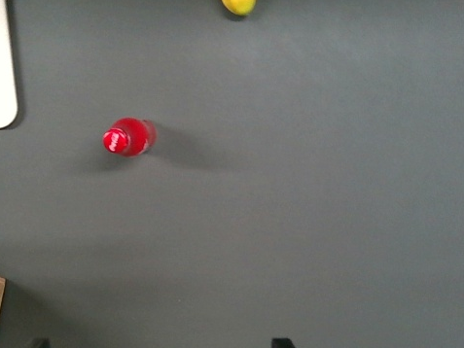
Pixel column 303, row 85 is 0 in above the table.
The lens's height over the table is 24 in.
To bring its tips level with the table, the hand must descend 19 in.
